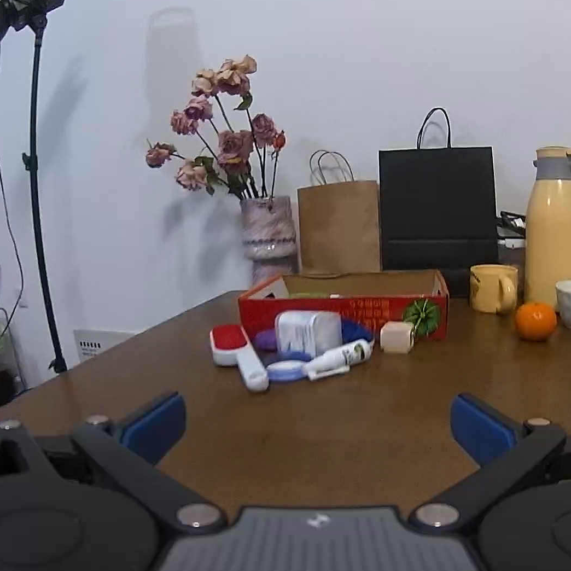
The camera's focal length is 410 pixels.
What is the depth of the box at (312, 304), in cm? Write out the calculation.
True size ≈ 32.6 cm
Edge pixels: (238, 304), (448, 304)
Apparent size = 448 - 238 = 210 px
Depth = focal length * true size / apparent size = 410 * 32.6 / 210 = 63.6 cm
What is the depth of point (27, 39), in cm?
118.4
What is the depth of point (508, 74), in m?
0.798
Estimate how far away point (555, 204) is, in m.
0.639
